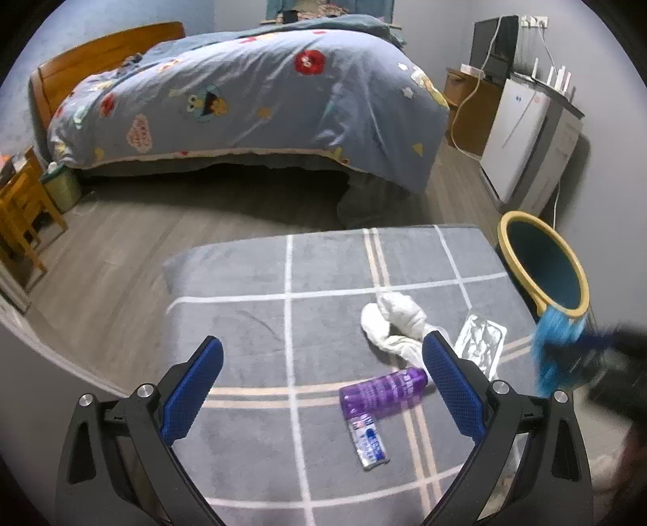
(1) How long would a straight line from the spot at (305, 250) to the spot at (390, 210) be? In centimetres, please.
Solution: 50.4
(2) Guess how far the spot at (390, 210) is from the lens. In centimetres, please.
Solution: 76.6
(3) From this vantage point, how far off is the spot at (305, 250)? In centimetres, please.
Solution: 35.3
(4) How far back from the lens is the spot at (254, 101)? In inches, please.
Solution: 20.6
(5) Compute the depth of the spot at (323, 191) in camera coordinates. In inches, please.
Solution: 32.8
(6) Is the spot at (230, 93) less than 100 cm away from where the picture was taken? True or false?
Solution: True.
